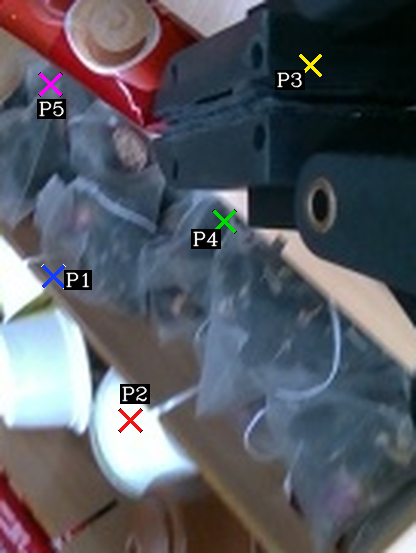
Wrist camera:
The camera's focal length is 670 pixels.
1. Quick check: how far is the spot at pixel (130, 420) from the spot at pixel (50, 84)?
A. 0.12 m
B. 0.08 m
A
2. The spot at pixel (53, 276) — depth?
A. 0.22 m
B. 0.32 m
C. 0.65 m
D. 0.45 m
A
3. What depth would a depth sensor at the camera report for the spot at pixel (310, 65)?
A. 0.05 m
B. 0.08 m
B
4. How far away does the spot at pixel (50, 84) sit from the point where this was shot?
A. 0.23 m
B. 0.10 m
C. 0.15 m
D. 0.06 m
A
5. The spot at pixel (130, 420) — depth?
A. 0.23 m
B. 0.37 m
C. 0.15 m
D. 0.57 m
A
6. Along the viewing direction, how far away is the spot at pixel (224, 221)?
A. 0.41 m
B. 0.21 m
B
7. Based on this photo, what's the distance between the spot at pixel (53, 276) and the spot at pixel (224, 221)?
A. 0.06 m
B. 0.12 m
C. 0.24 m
A
